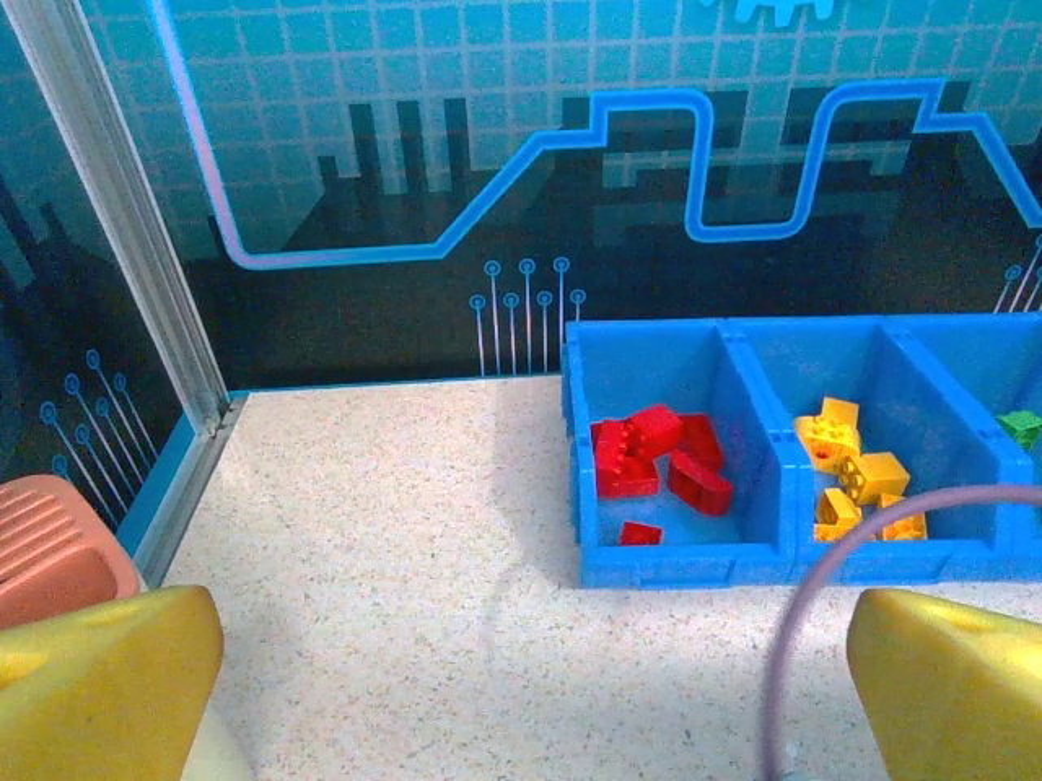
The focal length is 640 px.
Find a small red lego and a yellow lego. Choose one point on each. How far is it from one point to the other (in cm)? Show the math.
Small red lego: pixel (696, 484), depth ≈ 54.3 cm
Yellow lego: pixel (870, 475), depth ≈ 53.7 cm
Gap in the image plane ≈ 14.8 cm
Depth gap = 54.3 − 53.7 = 0.6 cm
Straight-line distance = √(gap in the image plane² + depth gap²) = √(14.8² + 0.6²) = 14.8 cm
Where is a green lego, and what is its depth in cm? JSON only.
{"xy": [1021, 423], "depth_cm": 53.8}
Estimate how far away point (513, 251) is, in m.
0.67
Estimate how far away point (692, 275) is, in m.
0.69
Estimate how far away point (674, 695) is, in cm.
42.8
